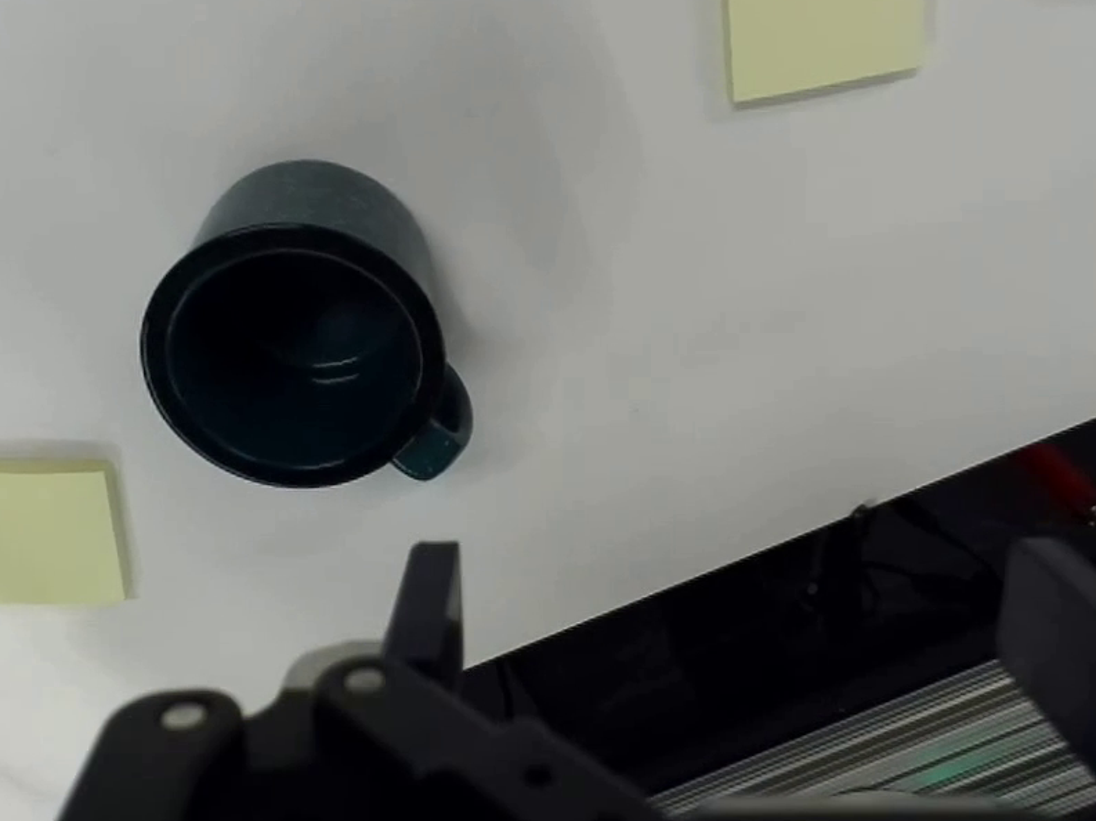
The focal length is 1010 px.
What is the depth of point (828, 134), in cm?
42.0
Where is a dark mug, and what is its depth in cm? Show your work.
Position in the image: (303, 382)
Opposite edges: (248, 174), (333, 483)
Size in pixels = √((333 − 248)² + (483 − 174)²) = 320 px
Physical size ≈ 11.7 cm
Distance = focal length × physical size ÷ size in pixels = 1010 × 11.7 ÷ 320 = 36.9 cm
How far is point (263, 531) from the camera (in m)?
0.482
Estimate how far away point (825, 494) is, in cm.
51.3
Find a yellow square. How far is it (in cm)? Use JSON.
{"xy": [21, 513], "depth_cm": 45.7}
